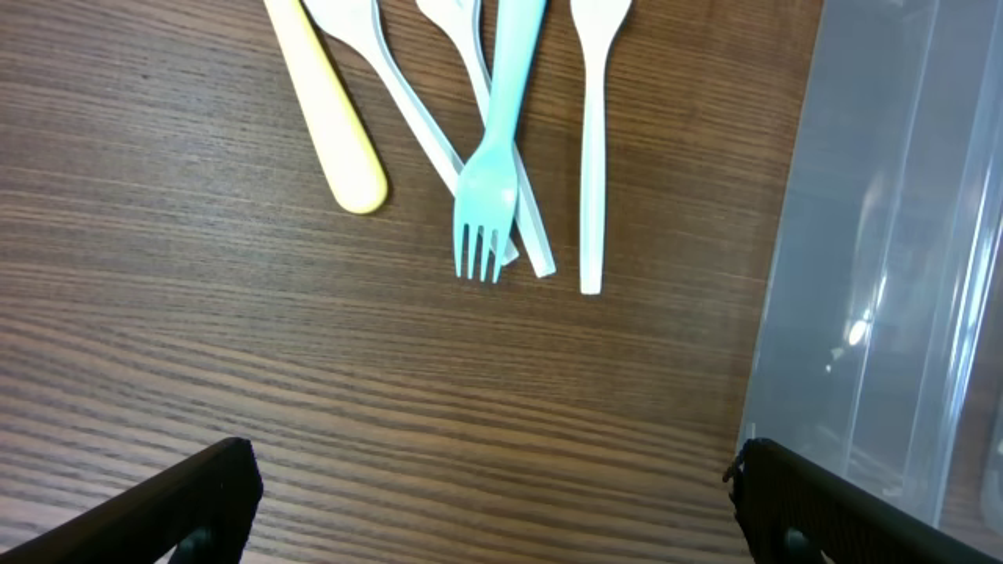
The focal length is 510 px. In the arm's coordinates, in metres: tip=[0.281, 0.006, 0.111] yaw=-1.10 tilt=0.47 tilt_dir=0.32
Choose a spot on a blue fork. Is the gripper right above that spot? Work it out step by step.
Blue fork: pixel (489, 177)
Spot straight below the gripper: (477, 363)
Gap right in the image ≈ 0.004 m
Gap up in the image ≈ 0.076 m
Image right, in the arm's axes = (cos(yaw), sin(yaw)) = (cos(-1.10), sin(-1.10)) = (0.454, -0.891)
Image up, in the arm's axes = (-sin(yaw), cos(yaw)) = (0.891, 0.454)
Move = gap right × image right + gap up × image up = 0.004 × (0.454, -0.891) + 0.076 × (0.891, 0.454) = (0.070, 0.031) m
Goal = tip + move = (0.281, 0.006) + (0.070, 0.031) = (0.351, 0.037) m
Length of the move = √(0.070² + 0.031²) = 0.077 m
Lined up (within 0.02 m)? 0.077 ≥ 0.02, so no
